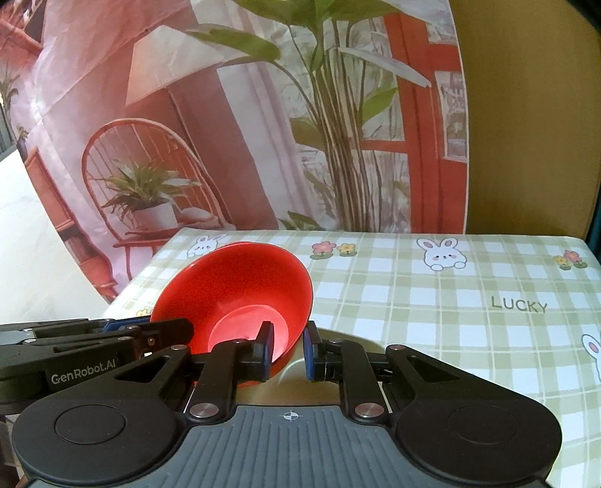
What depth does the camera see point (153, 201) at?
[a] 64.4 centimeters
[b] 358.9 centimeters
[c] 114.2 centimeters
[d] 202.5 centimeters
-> a
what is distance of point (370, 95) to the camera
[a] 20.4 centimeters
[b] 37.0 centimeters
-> b
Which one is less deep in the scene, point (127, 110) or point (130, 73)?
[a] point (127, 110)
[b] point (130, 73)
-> b
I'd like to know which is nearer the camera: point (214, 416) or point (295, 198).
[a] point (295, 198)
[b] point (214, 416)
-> b
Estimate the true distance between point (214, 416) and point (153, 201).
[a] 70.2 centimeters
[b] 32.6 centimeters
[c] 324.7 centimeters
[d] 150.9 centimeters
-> a
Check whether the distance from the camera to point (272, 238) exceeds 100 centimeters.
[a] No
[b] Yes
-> a
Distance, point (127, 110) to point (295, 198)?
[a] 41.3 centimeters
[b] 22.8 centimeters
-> a
